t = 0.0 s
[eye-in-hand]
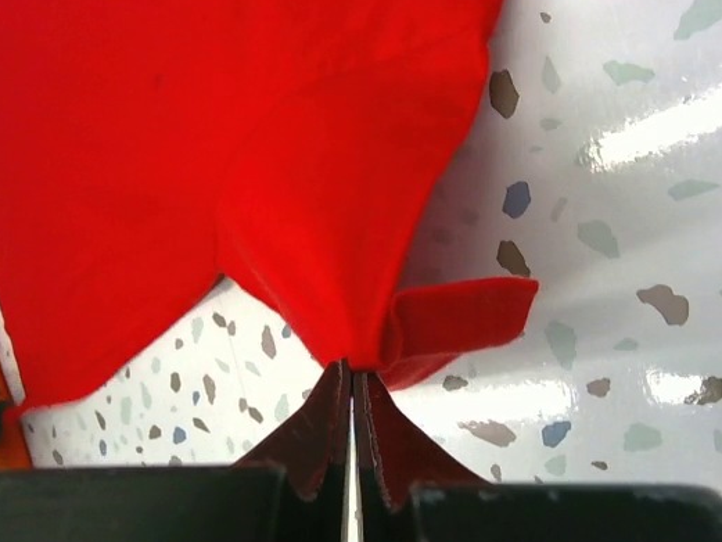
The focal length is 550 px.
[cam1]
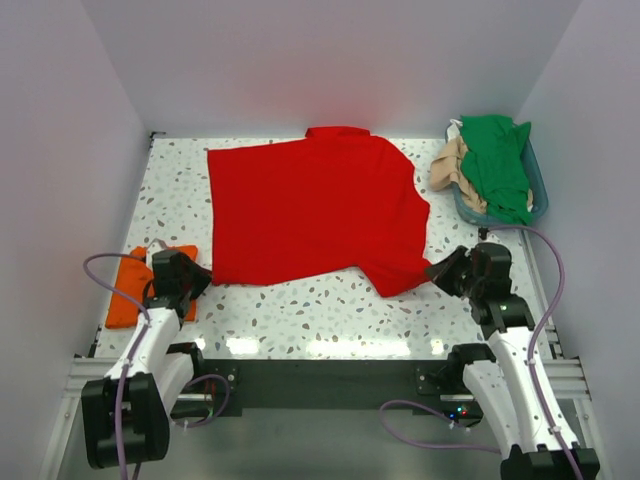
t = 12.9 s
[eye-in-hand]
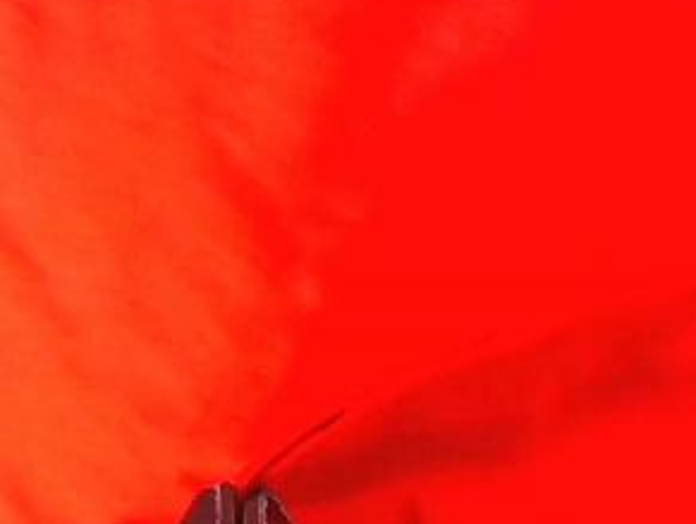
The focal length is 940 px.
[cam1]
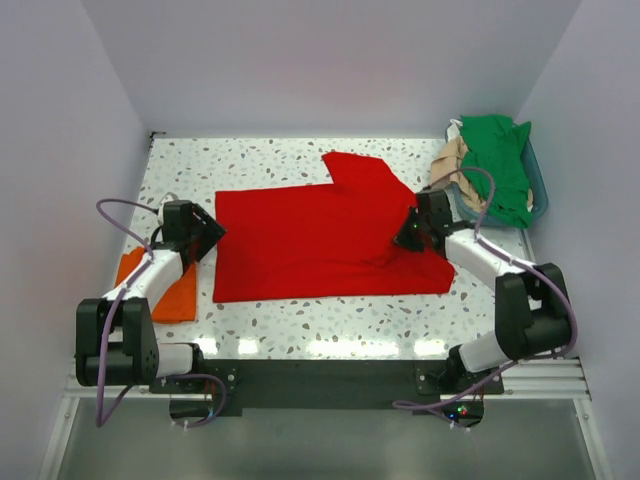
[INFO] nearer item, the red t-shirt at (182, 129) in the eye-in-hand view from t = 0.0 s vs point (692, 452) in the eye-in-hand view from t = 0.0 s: point (692, 452) in the eye-in-hand view from t = 0.0 s
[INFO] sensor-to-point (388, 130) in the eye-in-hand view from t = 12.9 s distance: 0.17 metres
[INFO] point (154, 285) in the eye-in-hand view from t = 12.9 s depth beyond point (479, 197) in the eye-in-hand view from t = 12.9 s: 0.03 metres
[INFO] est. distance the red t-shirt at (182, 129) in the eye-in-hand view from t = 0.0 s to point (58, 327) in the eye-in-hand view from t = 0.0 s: 0.25 metres
